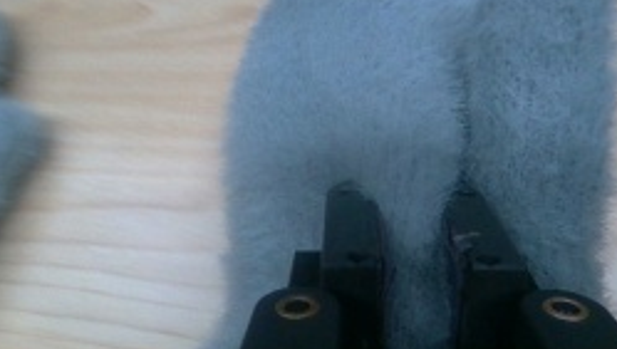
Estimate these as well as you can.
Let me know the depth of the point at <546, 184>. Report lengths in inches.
Roughly 4.4 in.
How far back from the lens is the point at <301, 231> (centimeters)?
Roughly 12.5 cm.
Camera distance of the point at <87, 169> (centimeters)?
Roughly 19.6 cm.
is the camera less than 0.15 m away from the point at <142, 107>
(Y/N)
N.
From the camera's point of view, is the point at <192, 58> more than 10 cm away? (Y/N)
Y.
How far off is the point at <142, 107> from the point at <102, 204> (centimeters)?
Roughly 4.2 cm.
